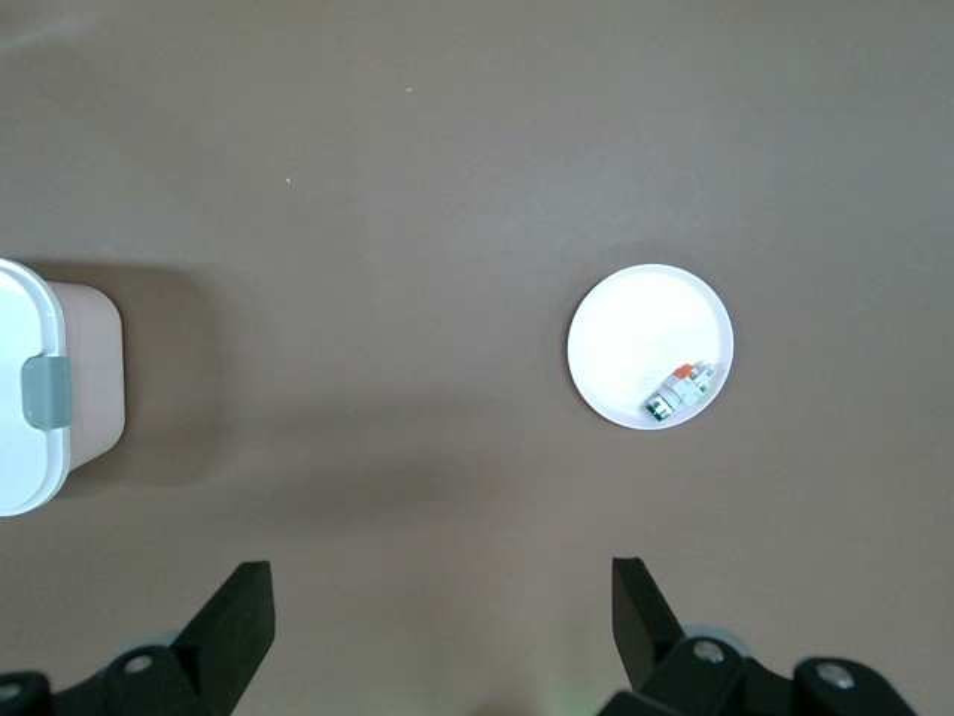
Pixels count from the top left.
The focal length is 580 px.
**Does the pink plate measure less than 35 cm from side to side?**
yes

